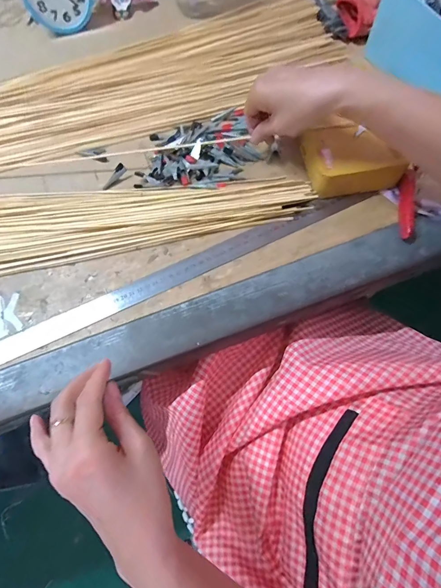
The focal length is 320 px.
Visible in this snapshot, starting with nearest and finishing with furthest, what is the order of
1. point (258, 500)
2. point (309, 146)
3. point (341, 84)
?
1. point (341, 84)
2. point (258, 500)
3. point (309, 146)

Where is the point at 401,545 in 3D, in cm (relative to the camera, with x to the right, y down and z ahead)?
(11.8, 16.5, 21.2)

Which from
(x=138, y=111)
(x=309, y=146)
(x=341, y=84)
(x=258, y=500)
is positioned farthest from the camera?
(x=138, y=111)

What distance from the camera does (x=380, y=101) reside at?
0.990ft

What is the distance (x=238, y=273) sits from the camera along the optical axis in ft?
1.257

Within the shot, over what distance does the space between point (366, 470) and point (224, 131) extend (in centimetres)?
44.5

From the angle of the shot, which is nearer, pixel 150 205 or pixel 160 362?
pixel 160 362

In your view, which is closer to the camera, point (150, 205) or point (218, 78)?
point (150, 205)

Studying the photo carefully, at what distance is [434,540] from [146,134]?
53.1 cm

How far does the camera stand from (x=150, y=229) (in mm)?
411

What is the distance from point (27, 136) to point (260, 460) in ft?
1.782

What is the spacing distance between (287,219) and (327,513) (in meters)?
0.316

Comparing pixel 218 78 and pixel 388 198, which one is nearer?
pixel 388 198

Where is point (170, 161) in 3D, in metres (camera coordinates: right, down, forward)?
(-0.069, -0.179, 0.441)

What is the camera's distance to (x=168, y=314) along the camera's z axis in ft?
1.186

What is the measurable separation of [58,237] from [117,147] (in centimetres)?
16.4

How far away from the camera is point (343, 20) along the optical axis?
0.541m

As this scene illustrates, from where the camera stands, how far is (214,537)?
0.392 meters

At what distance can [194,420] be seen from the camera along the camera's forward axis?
1.277ft

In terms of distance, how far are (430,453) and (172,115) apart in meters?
0.509

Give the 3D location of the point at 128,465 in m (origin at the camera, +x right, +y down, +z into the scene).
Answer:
(-0.064, 0.120, 0.220)

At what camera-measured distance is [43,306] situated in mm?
375

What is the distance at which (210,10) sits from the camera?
1.914ft
